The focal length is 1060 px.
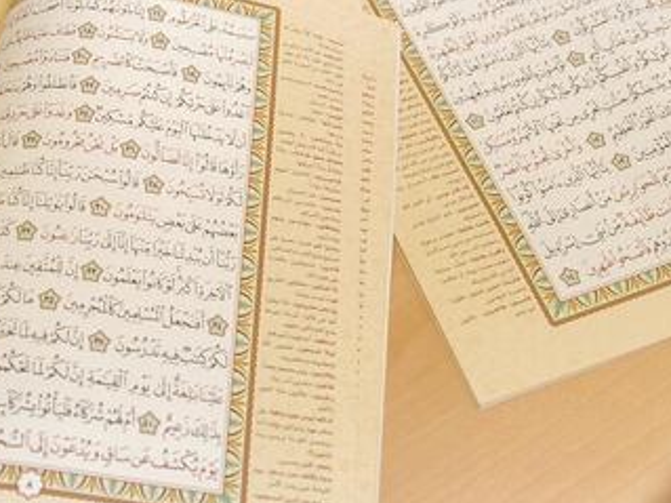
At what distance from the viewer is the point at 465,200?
0.65m

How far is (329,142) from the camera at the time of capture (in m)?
0.65

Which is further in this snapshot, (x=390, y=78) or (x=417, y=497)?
(x=390, y=78)

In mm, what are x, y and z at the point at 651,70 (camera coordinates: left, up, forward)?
(-194, 114, 698)

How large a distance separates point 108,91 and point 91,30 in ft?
0.14

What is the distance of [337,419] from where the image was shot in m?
0.57

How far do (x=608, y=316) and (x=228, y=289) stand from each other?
212 mm

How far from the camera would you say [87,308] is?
0.54m

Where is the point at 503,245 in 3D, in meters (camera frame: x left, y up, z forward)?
(-0.10, 0.00, 0.63)

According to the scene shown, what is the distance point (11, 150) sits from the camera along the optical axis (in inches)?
22.6

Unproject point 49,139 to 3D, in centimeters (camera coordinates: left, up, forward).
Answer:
(16, 6, 58)

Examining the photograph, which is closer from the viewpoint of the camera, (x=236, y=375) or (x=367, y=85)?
(x=236, y=375)

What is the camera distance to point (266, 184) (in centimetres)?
62

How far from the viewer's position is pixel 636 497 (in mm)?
574

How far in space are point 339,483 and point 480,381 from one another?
0.33 ft

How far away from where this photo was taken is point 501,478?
0.57 meters

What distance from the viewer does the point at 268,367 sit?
564 millimetres

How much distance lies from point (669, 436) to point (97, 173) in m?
0.34

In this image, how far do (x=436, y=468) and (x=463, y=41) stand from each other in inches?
11.4

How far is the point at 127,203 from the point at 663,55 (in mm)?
359

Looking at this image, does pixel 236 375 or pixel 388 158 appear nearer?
pixel 236 375
